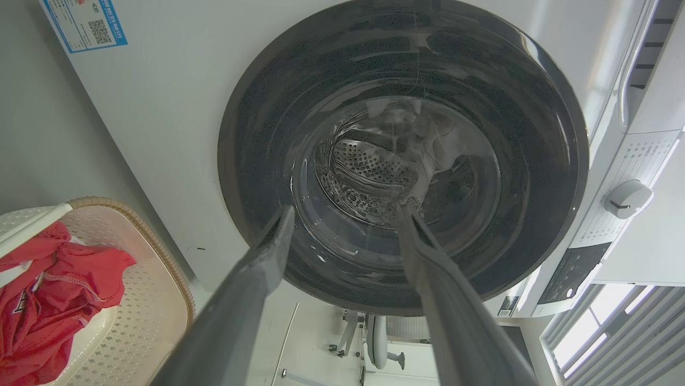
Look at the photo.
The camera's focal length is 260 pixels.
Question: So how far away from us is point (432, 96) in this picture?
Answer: Roughly 293 mm.

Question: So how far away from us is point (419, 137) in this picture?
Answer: Roughly 363 mm.

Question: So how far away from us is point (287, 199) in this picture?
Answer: Roughly 393 mm.

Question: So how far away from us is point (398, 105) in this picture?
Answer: Roughly 330 mm.

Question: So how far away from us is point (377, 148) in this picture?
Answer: Roughly 398 mm.

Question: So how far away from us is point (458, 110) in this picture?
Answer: Roughly 296 mm.

